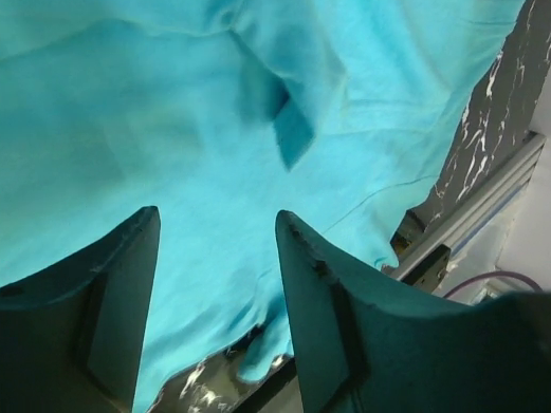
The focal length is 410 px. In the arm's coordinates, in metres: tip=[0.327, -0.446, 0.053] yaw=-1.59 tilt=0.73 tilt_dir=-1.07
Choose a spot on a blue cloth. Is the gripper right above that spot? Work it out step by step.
Blue cloth: at (224, 67)
Where the gripper would land: (169, 177)
Gap right in the picture ≈ 0.027 m
Gap up in the picture ≈ 0.043 m
Picture right, in the arm's axes = (cos(yaw), sin(yaw)) = (cos(-1.59), sin(-1.59)) = (-0.019, -1.000)
Picture up, in the arm's axes = (-sin(yaw), cos(yaw)) = (1.000, -0.019)
Move = gap right × picture right + gap up × picture up = 0.027 × (-0.019, -1.000) + 0.043 × (1.000, -0.019) = (0.042, -0.028) m
New position = tip + move = (0.327, -0.446) + (0.042, -0.028) = (0.369, -0.474) m
Length of the move = √(0.042² + (-0.028)²) = 0.050 m
Lined up (within 0.02 m)? 0.050 ≥ 0.02, so no
